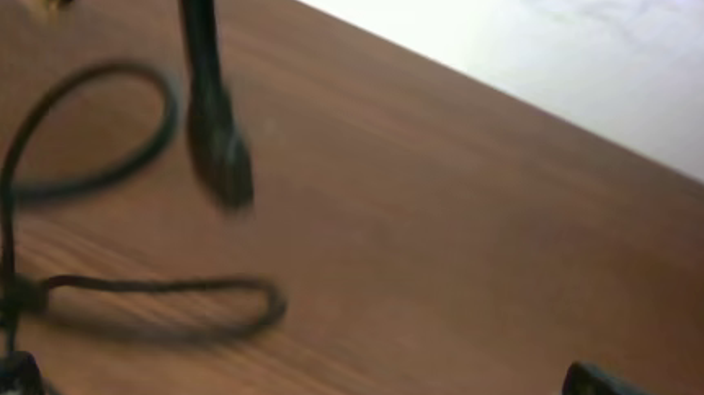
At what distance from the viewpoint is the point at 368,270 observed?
1.546ft

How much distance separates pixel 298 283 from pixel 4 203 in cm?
24.3

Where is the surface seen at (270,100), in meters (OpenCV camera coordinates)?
(-0.084, -0.100, 0.539)

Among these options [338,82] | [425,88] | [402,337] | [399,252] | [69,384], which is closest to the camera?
[69,384]

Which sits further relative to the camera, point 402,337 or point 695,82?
point 695,82

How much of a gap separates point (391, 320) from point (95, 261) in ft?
0.801

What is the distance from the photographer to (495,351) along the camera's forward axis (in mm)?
470

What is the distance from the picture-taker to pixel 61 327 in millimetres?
362

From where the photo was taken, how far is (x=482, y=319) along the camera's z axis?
484mm

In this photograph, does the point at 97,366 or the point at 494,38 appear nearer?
the point at 97,366

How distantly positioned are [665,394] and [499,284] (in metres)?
0.177

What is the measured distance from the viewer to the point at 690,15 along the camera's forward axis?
540 millimetres

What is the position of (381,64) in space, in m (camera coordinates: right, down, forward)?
(0.033, -0.155, 0.621)

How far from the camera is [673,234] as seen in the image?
626 mm

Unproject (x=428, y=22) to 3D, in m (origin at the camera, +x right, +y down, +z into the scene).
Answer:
(0.086, -0.200, 0.613)

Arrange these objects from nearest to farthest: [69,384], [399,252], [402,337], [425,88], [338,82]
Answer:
[69,384] → [402,337] → [399,252] → [338,82] → [425,88]

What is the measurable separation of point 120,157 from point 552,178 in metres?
0.456

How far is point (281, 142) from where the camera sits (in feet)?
1.691

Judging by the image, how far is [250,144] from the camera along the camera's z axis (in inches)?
19.75

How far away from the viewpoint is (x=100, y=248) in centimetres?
40.2

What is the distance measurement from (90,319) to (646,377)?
486mm

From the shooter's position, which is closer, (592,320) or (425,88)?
(592,320)

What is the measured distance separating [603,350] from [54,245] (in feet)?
1.598
